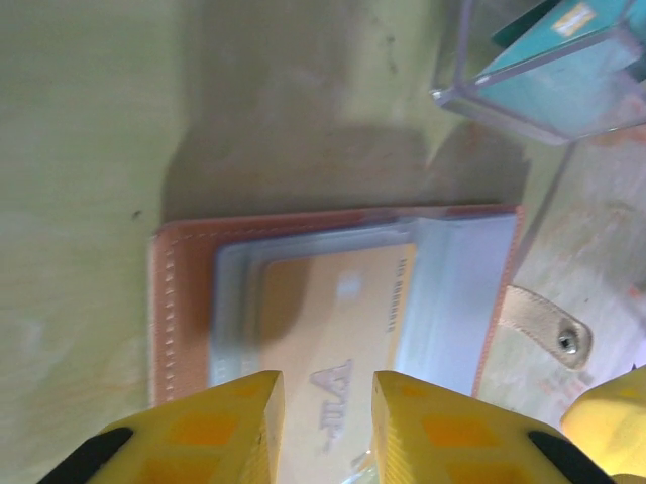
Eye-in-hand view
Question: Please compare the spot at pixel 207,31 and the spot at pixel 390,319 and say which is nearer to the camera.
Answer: spot at pixel 207,31

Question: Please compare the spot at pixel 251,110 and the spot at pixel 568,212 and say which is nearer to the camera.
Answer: spot at pixel 251,110

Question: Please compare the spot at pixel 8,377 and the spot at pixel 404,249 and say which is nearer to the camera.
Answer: spot at pixel 8,377

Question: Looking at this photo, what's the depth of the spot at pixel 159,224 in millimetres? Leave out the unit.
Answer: 83

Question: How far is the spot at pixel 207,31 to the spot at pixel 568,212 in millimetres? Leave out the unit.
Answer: 228

